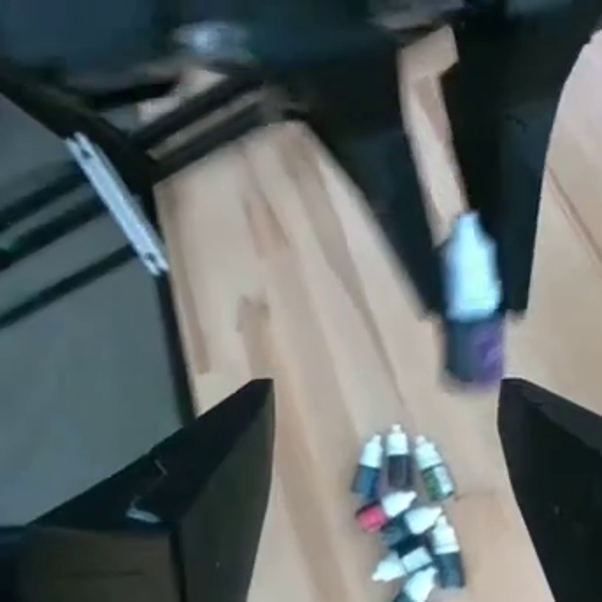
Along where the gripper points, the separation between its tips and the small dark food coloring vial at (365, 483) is 0.266 m.
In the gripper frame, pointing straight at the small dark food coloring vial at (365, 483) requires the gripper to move down.
